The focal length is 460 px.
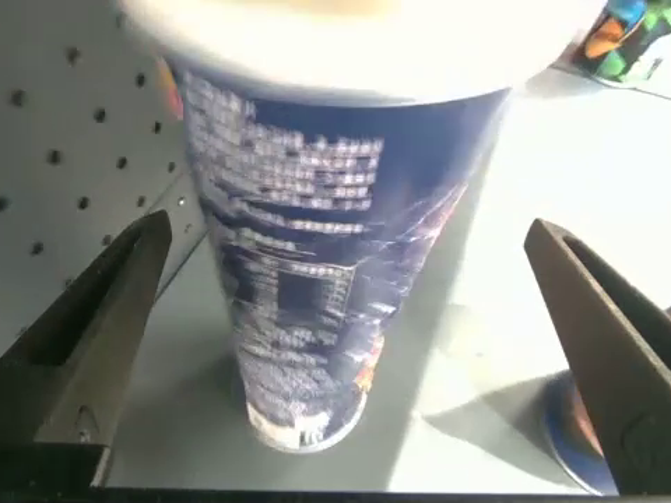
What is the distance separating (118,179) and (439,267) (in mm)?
187

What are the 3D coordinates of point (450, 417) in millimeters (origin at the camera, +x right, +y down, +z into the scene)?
(57, 82, 229)

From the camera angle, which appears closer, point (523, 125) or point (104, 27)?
point (104, 27)

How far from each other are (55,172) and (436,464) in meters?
0.202

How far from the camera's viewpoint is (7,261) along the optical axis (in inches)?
5.90

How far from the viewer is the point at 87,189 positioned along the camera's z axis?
0.568 feet

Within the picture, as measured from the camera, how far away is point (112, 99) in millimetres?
169

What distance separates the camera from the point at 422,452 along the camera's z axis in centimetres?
21.7

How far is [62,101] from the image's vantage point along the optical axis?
14.8 centimetres

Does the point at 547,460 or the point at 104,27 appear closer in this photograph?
the point at 104,27

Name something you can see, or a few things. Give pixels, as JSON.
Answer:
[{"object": "can", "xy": [326, 281]}]

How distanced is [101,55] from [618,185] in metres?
0.353

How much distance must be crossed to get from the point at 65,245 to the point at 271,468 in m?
0.131

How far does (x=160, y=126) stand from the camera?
20.3 centimetres

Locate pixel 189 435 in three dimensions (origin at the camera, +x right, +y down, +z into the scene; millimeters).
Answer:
(-69, 87, 210)

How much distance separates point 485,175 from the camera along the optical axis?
13.43 inches

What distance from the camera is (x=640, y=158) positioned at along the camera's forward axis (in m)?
0.375

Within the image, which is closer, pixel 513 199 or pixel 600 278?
pixel 600 278
